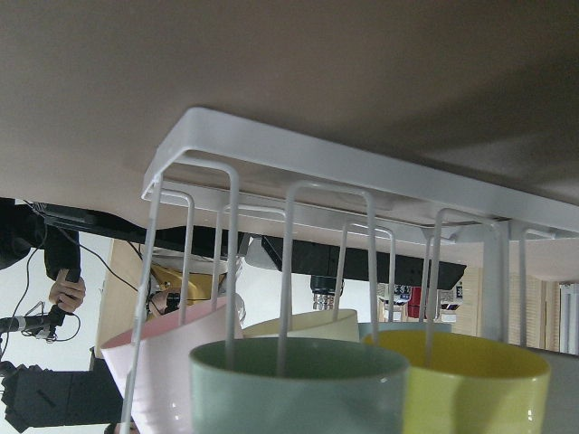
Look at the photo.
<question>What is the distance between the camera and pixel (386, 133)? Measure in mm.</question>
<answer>approx. 144 mm</answer>
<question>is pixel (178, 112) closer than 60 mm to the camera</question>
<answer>no</answer>
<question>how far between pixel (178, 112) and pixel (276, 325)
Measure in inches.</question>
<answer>approx. 6.9 in</answer>
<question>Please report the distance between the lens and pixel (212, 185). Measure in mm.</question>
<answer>approx. 264 mm</answer>
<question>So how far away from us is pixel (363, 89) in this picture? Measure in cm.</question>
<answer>approx. 11.4 cm</answer>
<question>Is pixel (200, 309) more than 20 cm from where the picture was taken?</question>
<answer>yes</answer>
